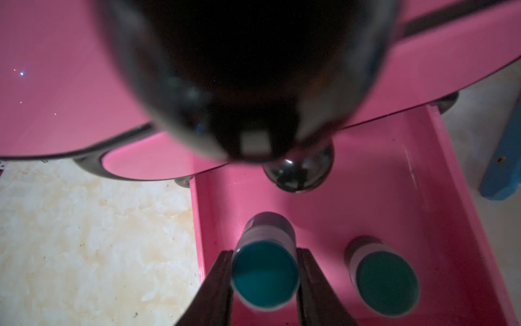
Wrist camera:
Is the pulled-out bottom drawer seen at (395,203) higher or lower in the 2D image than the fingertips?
higher
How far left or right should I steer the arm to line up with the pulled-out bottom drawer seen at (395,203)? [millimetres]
right: 98
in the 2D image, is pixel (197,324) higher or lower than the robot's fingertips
lower
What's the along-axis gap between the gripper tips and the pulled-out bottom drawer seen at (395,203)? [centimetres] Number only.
4.6
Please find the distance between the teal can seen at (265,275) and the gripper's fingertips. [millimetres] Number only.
18
